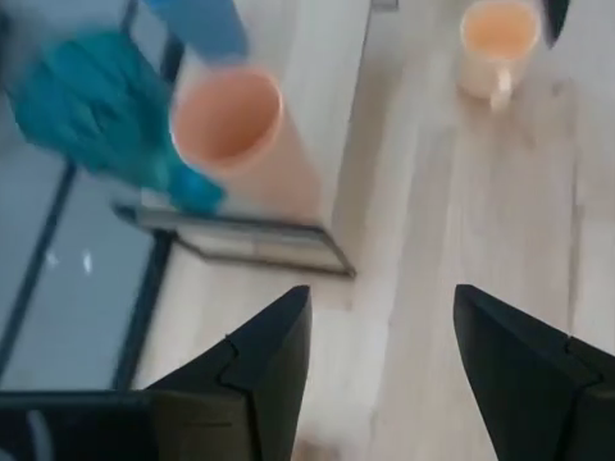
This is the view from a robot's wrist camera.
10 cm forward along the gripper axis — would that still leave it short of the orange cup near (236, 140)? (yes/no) Yes
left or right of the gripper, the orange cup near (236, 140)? Left, no doubt.
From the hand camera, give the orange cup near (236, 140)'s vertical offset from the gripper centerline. Jog 1.6 cm up.
